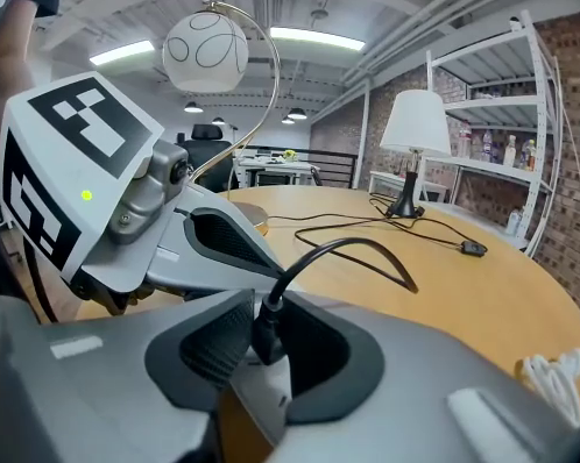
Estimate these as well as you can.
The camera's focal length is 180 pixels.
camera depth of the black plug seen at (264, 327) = 9.8 centimeters
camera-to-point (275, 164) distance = 148.6 centimeters
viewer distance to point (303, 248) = 27.2 centimeters
